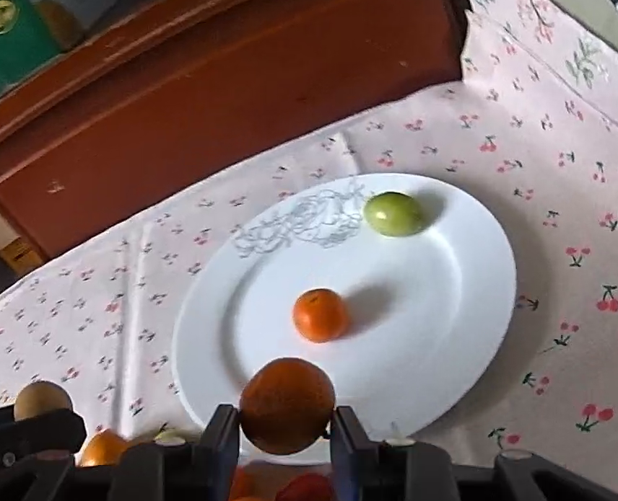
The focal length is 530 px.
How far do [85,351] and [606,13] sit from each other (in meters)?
0.408

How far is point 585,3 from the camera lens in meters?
0.234

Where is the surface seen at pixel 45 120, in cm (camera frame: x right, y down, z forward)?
(-21.5, -11.1, 39.8)

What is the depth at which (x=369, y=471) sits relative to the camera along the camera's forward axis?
0.313 ft

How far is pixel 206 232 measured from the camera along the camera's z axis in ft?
1.374

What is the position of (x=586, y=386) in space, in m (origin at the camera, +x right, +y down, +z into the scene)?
(0.129, 0.060, 0.218)

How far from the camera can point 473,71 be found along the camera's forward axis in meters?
0.402

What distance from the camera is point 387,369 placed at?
0.876 ft

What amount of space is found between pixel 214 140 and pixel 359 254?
18.3 cm

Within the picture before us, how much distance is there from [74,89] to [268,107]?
0.516 ft

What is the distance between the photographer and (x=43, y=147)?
415 mm

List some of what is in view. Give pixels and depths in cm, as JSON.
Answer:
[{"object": "white plate", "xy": [463, 306], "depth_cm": 27.1}, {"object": "orange", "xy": [287, 404], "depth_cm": 13.7}]

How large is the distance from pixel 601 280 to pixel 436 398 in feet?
0.367

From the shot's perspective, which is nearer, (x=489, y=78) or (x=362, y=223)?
(x=362, y=223)

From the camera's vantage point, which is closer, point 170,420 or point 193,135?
point 170,420

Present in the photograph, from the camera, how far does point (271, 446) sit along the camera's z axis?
0.137 meters

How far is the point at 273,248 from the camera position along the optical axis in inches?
14.30

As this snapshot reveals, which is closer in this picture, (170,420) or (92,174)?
(170,420)
